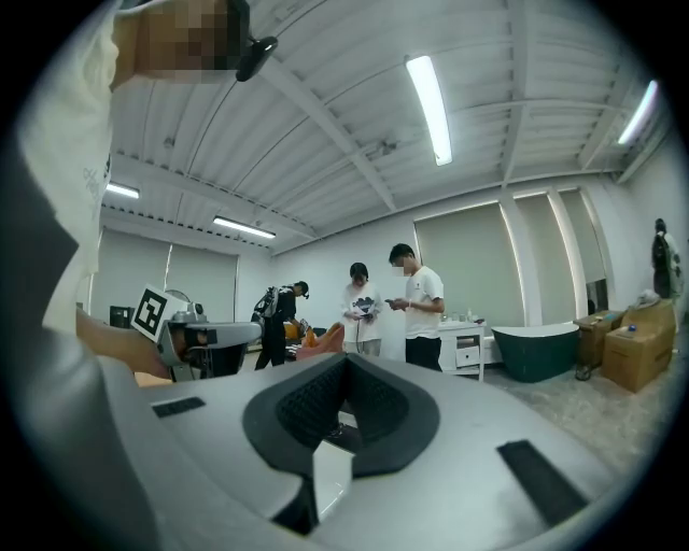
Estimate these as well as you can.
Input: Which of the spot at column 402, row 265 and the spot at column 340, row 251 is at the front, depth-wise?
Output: I'd say the spot at column 402, row 265.
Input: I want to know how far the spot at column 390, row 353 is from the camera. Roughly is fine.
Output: The depth is 2.7 m.
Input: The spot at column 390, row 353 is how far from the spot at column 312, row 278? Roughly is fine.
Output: Roughly 2.6 m in a straight line.
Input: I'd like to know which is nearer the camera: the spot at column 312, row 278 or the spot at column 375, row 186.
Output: It looks like the spot at column 375, row 186 is nearer.
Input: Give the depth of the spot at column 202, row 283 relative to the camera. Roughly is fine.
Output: About 3.6 m from the camera.
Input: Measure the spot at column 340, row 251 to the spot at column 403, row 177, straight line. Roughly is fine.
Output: I get 2.1 m.
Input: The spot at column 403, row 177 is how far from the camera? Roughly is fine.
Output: 2.3 m, roughly.
